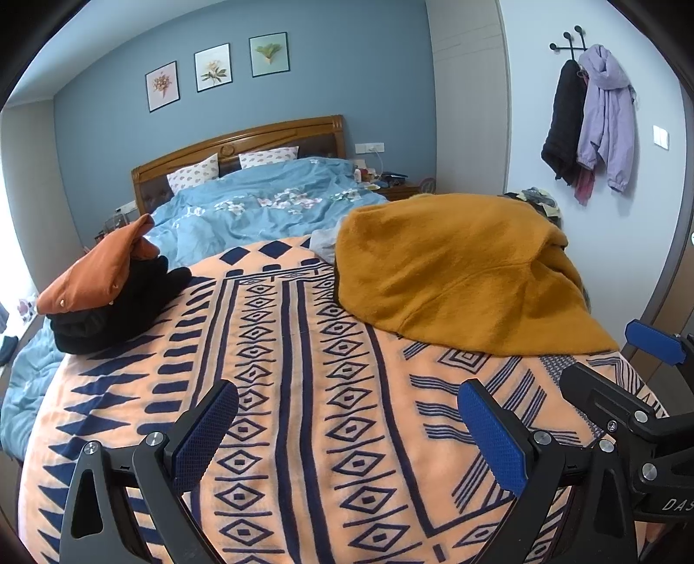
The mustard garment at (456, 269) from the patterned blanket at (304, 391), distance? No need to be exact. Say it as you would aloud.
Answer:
nine inches
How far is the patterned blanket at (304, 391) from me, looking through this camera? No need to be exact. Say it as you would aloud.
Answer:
ten inches
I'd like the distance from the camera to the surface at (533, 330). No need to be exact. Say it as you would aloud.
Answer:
eleven inches
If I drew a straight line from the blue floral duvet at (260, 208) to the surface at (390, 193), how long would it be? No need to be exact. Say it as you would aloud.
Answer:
forty-five inches
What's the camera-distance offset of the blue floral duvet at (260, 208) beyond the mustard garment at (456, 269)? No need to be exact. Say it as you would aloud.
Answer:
twenty-nine inches
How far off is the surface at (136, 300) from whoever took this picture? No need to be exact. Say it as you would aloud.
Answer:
thirteen inches
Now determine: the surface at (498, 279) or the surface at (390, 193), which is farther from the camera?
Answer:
the surface at (390, 193)
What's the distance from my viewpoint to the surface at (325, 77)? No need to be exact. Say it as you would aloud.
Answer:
sixty-one inches
